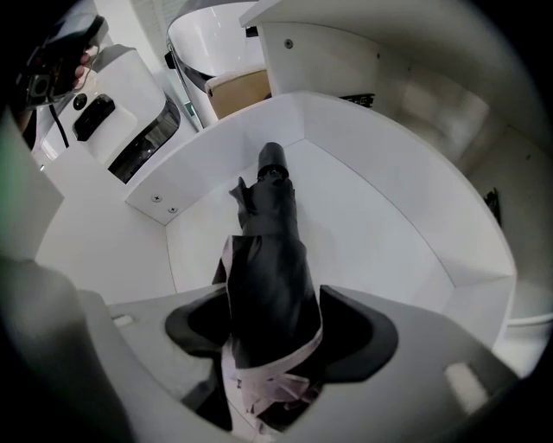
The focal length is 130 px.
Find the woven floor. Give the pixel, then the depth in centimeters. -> I don't see the woven floor anywhere in the frame.
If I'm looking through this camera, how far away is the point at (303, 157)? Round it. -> 18 cm
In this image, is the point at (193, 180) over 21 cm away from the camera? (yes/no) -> no
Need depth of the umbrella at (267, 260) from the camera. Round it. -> 8 cm
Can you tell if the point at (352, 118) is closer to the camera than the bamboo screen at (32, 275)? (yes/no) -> I don't see any bamboo screen in this image.
